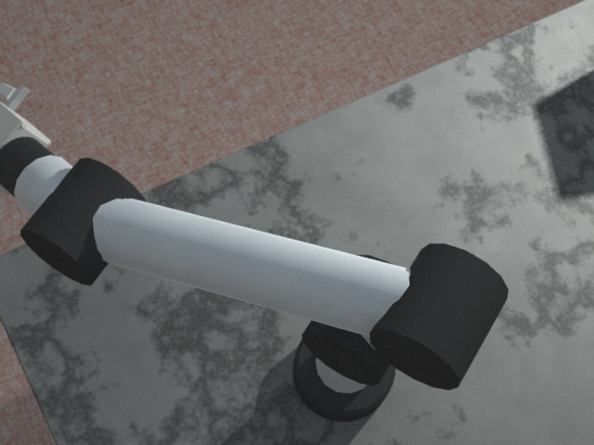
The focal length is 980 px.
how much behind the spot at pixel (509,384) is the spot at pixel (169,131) 44.6 in
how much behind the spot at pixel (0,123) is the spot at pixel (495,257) 5.8 in
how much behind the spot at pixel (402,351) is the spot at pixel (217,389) 9.7 in
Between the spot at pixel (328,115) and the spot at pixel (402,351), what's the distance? 17.7 in
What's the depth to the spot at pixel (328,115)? 44.4 in
